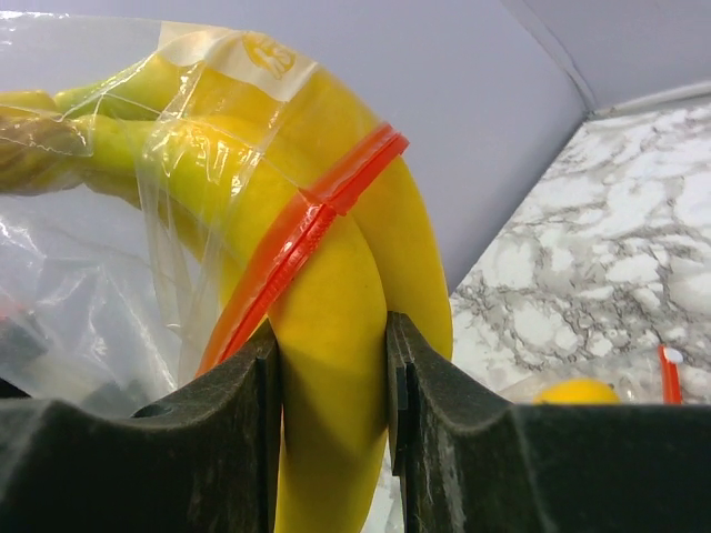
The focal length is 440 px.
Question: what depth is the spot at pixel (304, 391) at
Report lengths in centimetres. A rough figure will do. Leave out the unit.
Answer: 12

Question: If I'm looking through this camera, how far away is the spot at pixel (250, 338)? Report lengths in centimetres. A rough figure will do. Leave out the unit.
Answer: 12

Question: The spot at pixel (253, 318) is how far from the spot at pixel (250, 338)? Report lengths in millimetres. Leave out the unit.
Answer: 8

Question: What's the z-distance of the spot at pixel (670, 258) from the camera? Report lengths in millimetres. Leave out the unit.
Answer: 442

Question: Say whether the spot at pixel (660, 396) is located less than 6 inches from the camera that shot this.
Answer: No

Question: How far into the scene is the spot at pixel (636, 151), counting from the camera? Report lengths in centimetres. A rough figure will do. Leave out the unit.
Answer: 58

